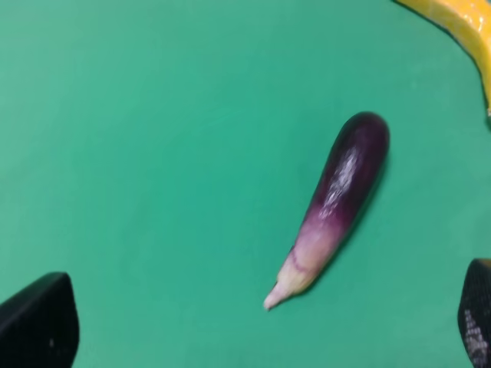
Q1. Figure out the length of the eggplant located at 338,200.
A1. 14.8 cm

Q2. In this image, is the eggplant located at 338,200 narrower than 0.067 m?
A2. yes

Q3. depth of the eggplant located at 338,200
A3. 34.1 cm

